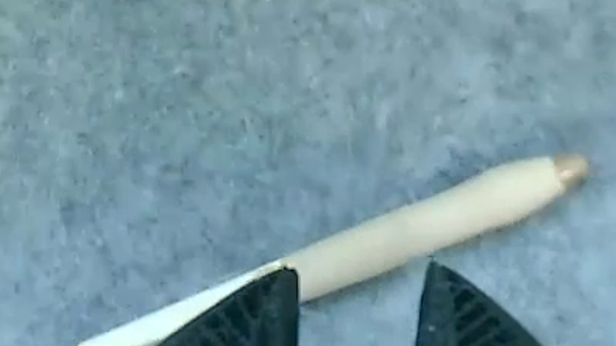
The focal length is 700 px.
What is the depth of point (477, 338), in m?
0.107
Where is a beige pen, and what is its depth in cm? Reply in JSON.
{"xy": [350, 253], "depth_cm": 14.9}
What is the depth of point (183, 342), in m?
0.105
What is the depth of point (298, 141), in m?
0.161
